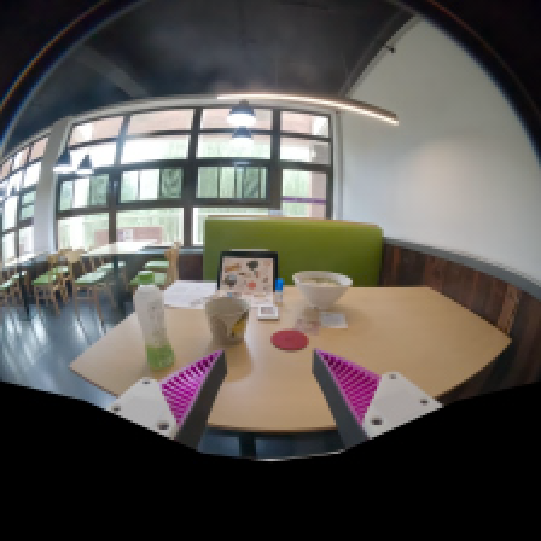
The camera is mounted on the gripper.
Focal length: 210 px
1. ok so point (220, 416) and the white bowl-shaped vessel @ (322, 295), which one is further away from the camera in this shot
The white bowl-shaped vessel @ (322, 295)
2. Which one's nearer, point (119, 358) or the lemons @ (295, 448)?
No lemons visible
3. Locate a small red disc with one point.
(291, 341)
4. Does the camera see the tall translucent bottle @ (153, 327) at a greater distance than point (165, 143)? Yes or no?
No
